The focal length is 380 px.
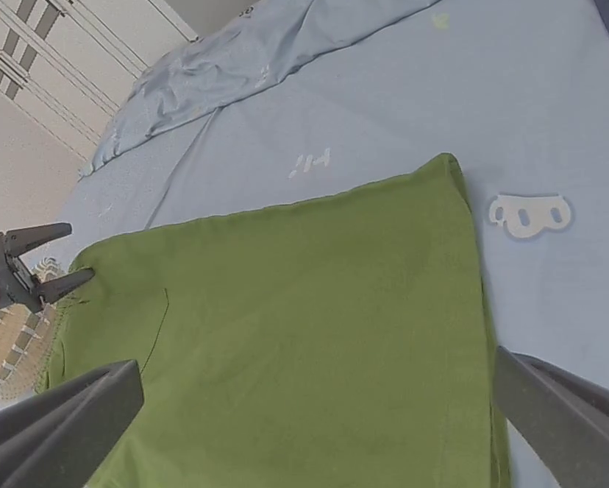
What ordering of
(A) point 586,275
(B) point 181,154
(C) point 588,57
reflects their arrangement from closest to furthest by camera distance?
(A) point 586,275 < (C) point 588,57 < (B) point 181,154

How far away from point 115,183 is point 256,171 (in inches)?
22.68

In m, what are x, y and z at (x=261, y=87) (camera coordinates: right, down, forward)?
(-0.071, -0.251, 0.582)

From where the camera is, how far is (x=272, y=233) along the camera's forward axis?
0.34 metres

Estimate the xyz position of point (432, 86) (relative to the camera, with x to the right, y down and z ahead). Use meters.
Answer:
(0.122, -0.145, 0.327)

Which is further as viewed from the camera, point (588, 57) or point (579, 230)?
point (588, 57)

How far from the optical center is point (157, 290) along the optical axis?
1.316 feet

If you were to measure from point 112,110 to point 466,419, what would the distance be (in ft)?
6.58

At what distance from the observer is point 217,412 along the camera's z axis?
23.7 centimetres

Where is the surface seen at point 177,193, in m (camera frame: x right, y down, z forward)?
(-0.195, -0.073, 0.567)

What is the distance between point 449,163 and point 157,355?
29.8 cm

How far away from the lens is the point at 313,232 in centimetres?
31.0

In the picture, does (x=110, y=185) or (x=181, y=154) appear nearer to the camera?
(x=181, y=154)

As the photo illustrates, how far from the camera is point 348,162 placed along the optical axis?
35.0 centimetres

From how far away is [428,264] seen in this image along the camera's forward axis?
0.766ft

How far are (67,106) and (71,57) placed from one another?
44.6 centimetres

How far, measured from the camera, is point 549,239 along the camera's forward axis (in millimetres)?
198

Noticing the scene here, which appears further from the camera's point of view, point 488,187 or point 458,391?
point 488,187

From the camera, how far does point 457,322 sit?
204 mm

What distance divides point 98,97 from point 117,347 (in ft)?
5.63

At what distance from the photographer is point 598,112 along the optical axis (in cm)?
20.6

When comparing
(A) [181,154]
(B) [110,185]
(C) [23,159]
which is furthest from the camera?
(C) [23,159]

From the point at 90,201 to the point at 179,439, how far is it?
88.6cm
